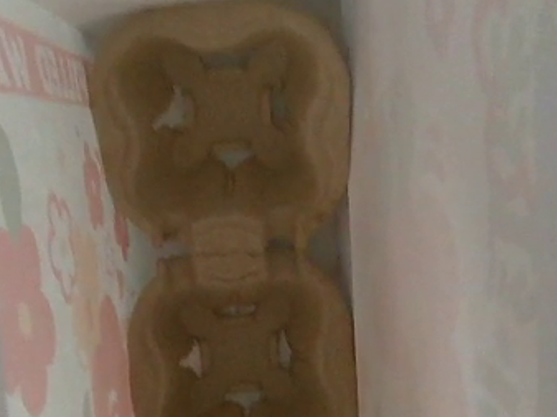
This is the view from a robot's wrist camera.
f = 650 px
How far back from the lens is the brown two-cup carrier at (229, 302) (m)? Round it. Answer: 0.31
depth check: pixel (185, 345) beyond pixel (470, 30)? (yes/no) Answer: Yes
How far off is pixel (215, 107) from whoever took this picture (m)? Round it. Answer: 0.30
Tell me if pixel (4, 383) is farther away than pixel (422, 195). (yes/no) Answer: No
What is the depth value of pixel (218, 371) (m)? Round it. Answer: 0.33
How far off is pixel (244, 18) from whoever took this picture (m)? Round it. Answer: 0.25
I'm wondering how far pixel (4, 383) is from the brown two-cup carrier at (229, 302). In m, please. Round it. Answer: 0.19
What is the true 3D distance from pixel (244, 18) to pixel (422, 195) (m)? Round it. Answer: 0.11
